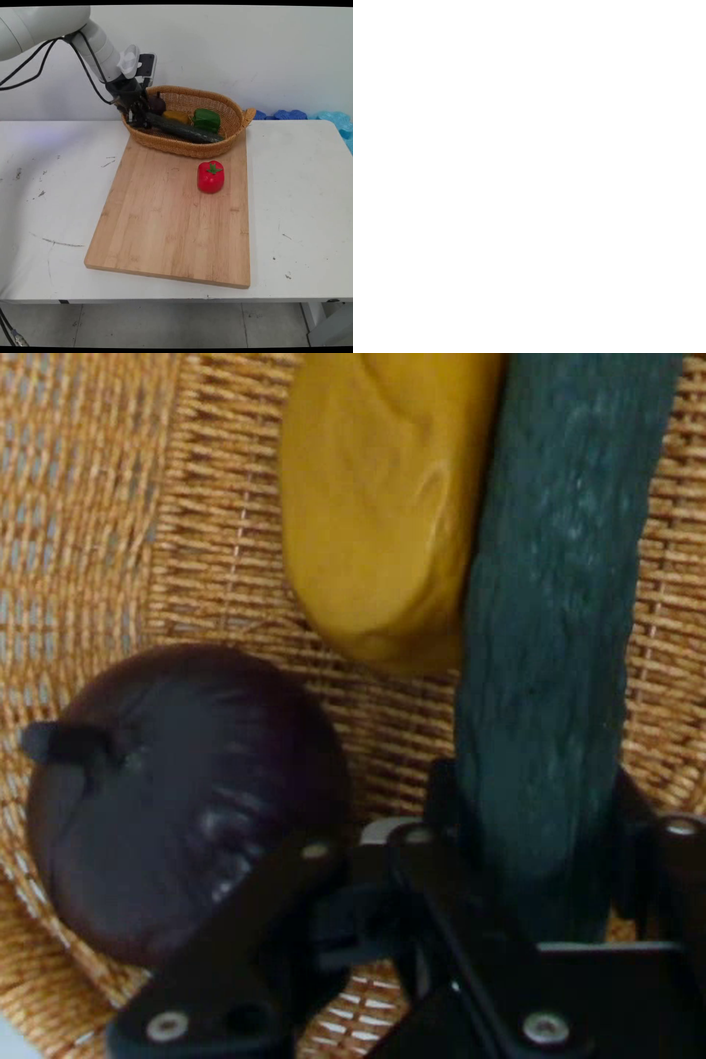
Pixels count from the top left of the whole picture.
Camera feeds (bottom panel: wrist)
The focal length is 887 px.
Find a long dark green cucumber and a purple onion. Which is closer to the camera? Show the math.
Long dark green cucumber: at (554, 602), depth ≈ 15.6 cm
Purple onion: at (179, 794), depth ≈ 19.9 cm
Depths: 15.6 < 19.9
Closer: long dark green cucumber
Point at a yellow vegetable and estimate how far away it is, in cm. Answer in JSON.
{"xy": [379, 499], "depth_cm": 19.9}
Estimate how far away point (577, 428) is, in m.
0.154
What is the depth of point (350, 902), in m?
0.142
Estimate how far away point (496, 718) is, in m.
0.161
